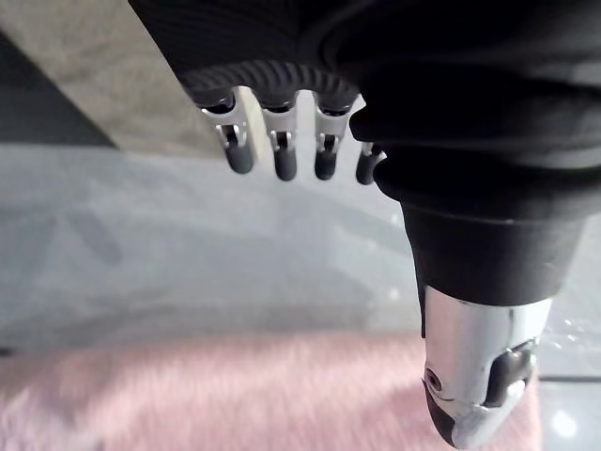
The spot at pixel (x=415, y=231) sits 6.6 centimetres from the camera.
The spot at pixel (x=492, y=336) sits 6.4 centimetres from the camera.
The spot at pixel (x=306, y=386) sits 17.6 centimetres from the camera.
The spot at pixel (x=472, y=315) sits 6.4 centimetres from the camera.
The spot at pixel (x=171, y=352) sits 18.0 centimetres from the camera.
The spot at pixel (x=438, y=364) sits 8.1 centimetres from the camera.
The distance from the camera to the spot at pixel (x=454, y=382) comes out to 8.0 centimetres.
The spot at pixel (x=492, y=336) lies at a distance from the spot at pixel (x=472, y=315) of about 0.7 centimetres.
